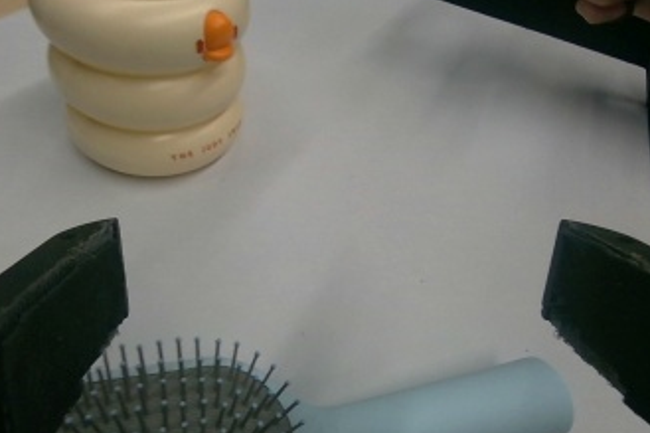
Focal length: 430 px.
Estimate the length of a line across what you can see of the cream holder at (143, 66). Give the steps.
Actual span ~ 9.4 cm
Edges: (52, 72), (242, 72)
Apparent span = 242 - 52 = 190 px
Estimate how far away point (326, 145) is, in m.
0.295
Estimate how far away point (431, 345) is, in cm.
20.5
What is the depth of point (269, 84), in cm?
33.7
